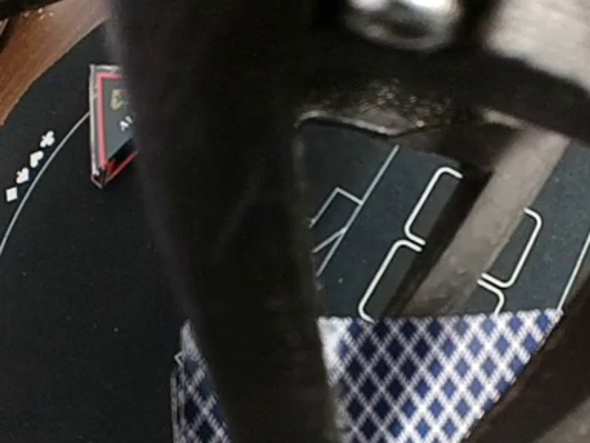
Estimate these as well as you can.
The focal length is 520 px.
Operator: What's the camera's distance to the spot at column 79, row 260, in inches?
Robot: 8.5 in
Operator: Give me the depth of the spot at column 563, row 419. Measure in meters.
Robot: 0.037 m
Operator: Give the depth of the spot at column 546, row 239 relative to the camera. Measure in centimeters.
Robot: 18.2 cm
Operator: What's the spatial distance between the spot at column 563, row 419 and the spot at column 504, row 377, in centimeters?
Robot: 3.0 cm
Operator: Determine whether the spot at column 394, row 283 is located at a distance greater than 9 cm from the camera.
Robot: yep
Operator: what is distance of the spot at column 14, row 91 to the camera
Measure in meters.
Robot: 0.271 m
